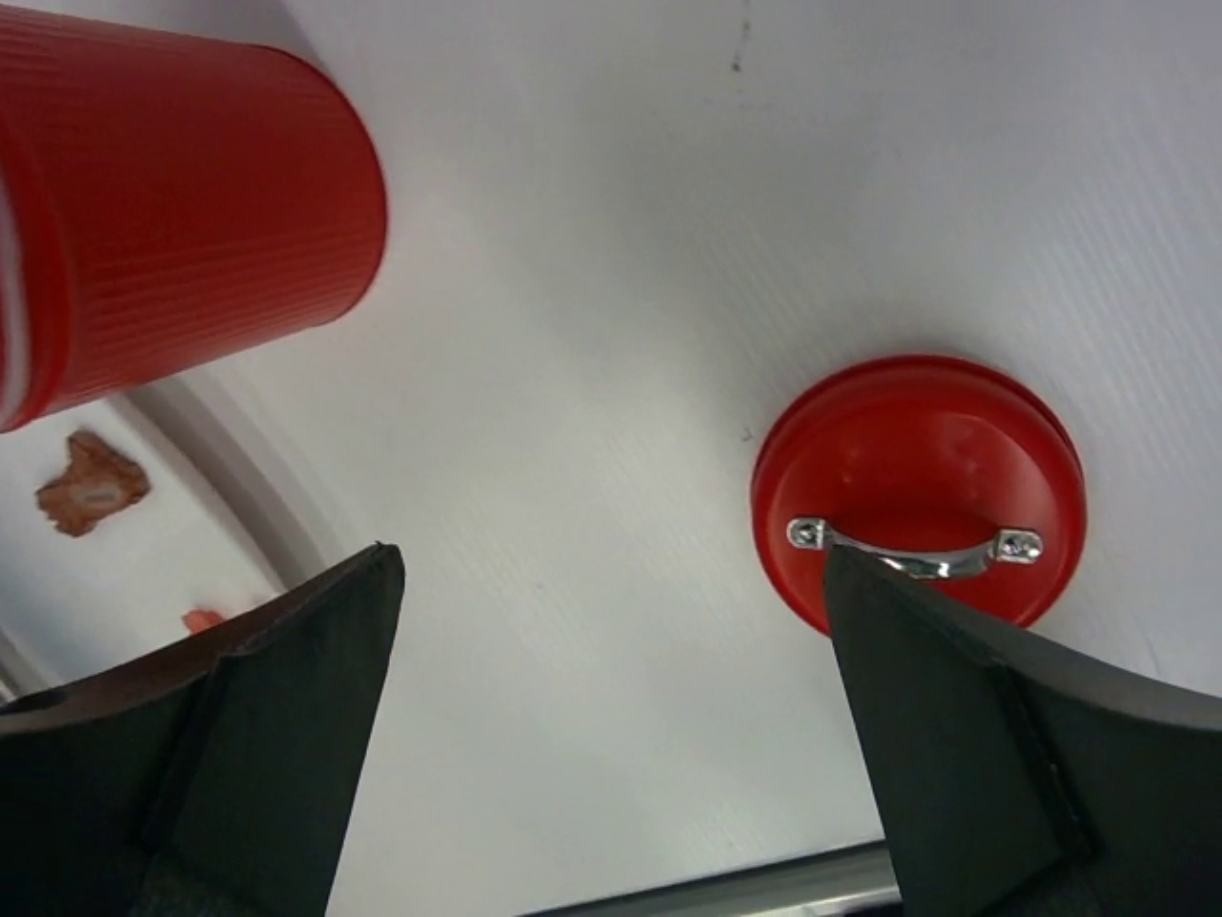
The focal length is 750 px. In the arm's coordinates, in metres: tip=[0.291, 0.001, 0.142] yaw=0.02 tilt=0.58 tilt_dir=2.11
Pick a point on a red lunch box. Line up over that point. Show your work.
Red lunch box: pixel (174, 213)
Where the gripper would land: (730, 389)
Offset right in the picture: about -0.130 m
Offset up in the picture: about 0.065 m
Picture right, in the arm's axes = (cos(yaw), sin(yaw)) = (cos(0.02), sin(0.02)) = (1.000, 0.020)
Picture up, in the arm's axes = (-sin(yaw), cos(yaw)) = (-0.020, 1.000)
Move = offset right * picture right + offset up * picture up = -0.130 * (1.000, 0.020) + 0.065 * (-0.020, 1.000) = (-0.131, 0.062) m
New position = tip + move = (0.291, 0.001) + (-0.131, 0.062) = (0.160, 0.063) m
Length of the move = sqrt((-0.131)^2 + 0.062^2) = 0.145 m
Lined up already (within 0.02 m)? 0.145 >= 0.02, so no
